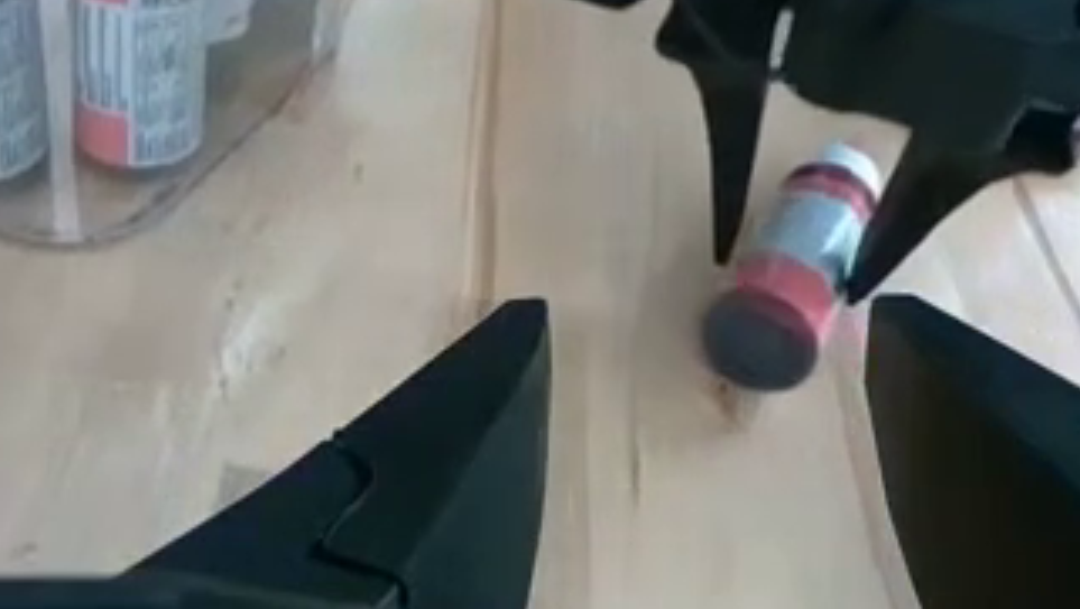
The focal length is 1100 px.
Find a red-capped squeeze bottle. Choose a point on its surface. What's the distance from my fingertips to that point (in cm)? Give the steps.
Where the fingertips would meet: pixel (737, 356), depth ≈ 10.9 cm
Red-capped squeeze bottle: pixel (775, 311), depth ≈ 29.4 cm
Ahead = object depth - fingertip depth = 29.4 - 10.9 = 18.5 cm
Right of the fingertips ≈ 2.8 cm
Down from the fingertips ≈ 1.9 cm
Straight-line distance = √(ahead² + right² + down²) = √(18.5² + 2.8² + 1.9²) = 18.8 cm
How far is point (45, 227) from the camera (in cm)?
29.0
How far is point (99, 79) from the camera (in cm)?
28.7
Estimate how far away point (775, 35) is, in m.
0.273
